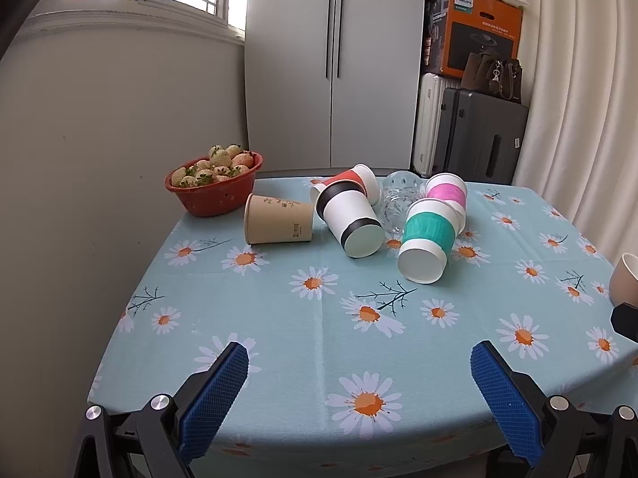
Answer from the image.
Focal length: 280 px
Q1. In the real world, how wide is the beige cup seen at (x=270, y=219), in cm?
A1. Around 5.6 centimetres

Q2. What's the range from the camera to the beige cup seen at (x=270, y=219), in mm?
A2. Around 333 millimetres

